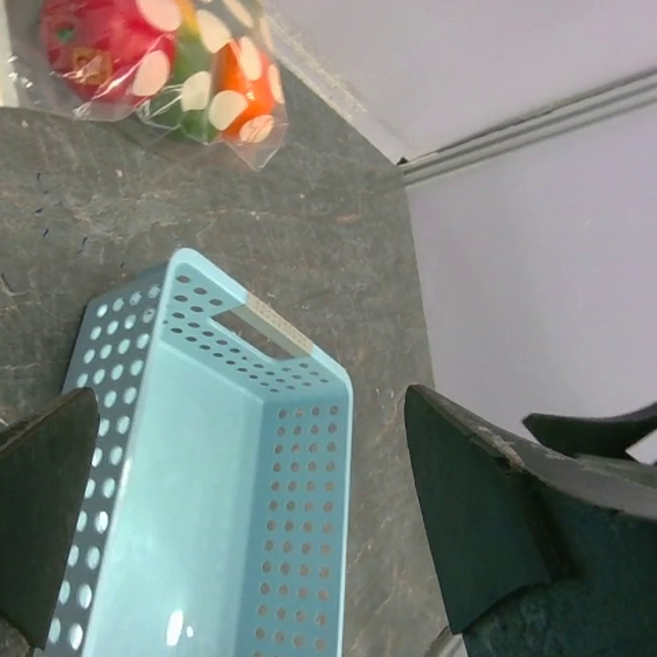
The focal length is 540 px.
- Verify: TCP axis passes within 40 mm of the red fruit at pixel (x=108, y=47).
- No
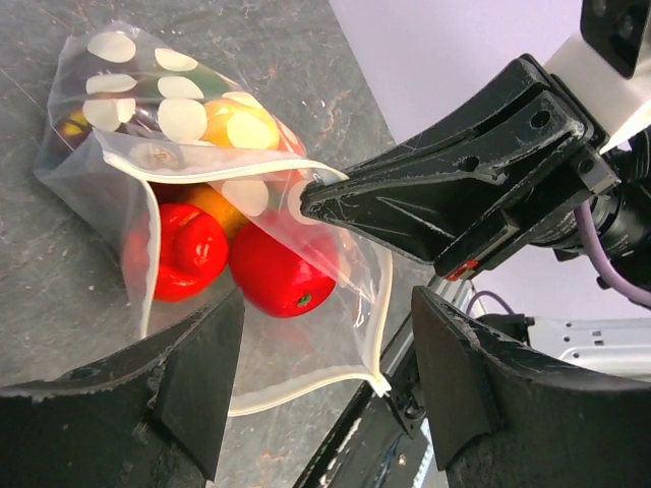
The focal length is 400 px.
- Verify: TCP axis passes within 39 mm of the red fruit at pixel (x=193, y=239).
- No
